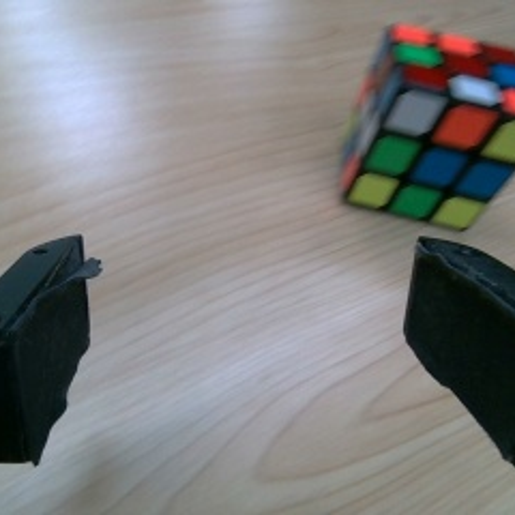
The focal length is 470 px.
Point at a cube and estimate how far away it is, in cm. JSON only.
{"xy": [453, 116], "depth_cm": 16.8}
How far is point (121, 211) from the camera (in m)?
0.185
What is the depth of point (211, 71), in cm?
26.2
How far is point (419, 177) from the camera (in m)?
0.188
